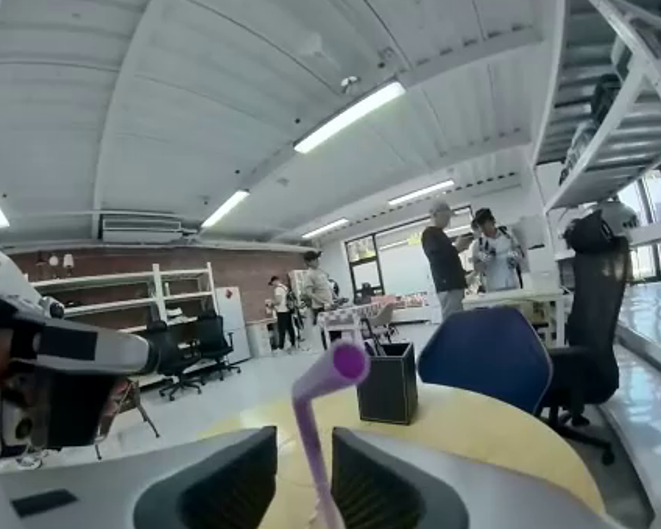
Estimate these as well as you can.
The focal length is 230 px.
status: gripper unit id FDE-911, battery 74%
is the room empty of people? no, there are several people standing in the background.
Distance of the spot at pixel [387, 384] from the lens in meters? approx. 0.34 m
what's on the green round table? the table is actually yellow, and there's a black open-topped container on it.
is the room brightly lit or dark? bright
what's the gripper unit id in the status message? the gripper unit id is FDE-911.
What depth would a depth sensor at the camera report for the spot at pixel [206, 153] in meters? approx. 2.68 m
